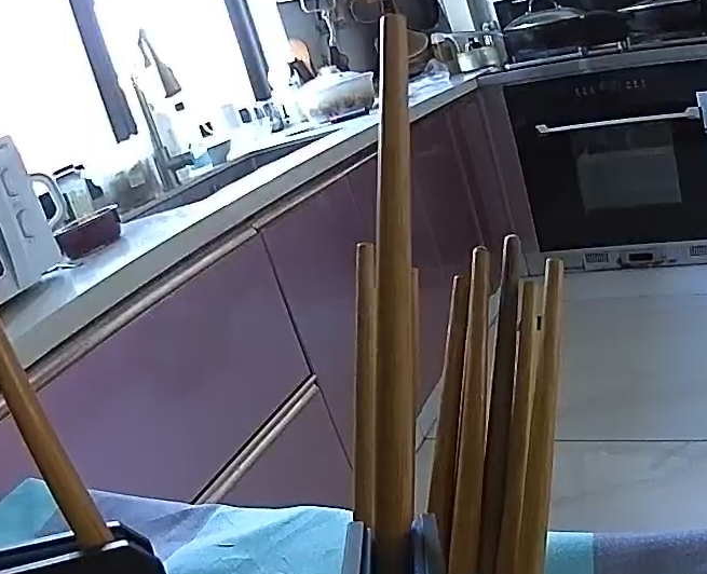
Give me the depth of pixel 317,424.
1.22 m.

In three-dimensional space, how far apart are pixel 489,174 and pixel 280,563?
2.00 m.

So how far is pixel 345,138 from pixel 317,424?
0.61 m.

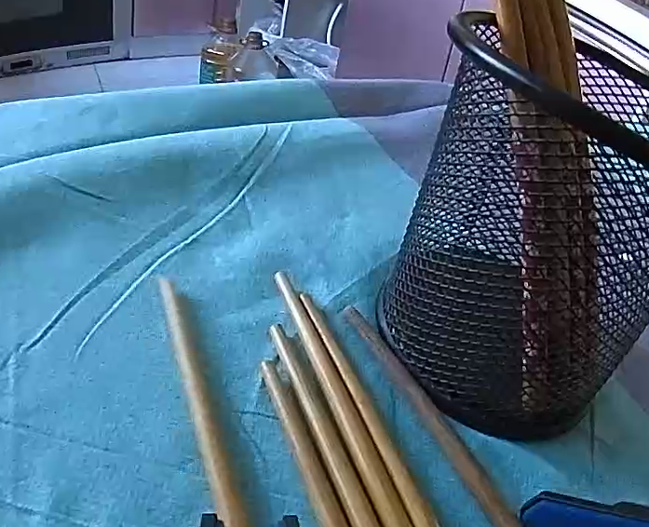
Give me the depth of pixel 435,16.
1.00 m.

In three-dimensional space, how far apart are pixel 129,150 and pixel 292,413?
0.12 m.

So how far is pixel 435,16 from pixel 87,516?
1.07 m.

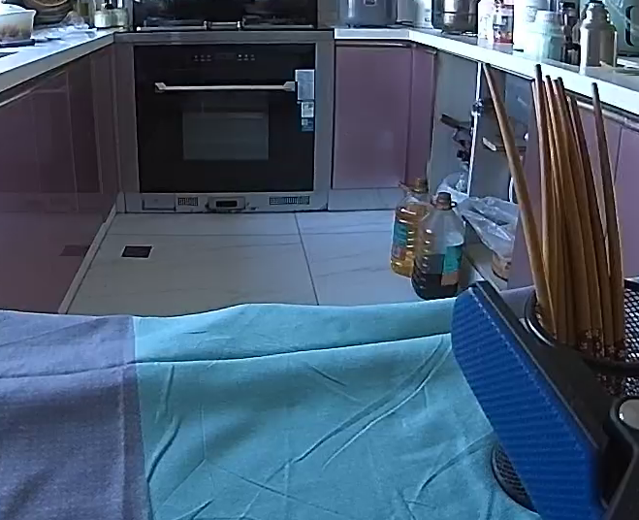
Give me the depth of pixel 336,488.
0.28 m.

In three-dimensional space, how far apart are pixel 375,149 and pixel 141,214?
1.00 m.

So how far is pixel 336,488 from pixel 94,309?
1.56 m.

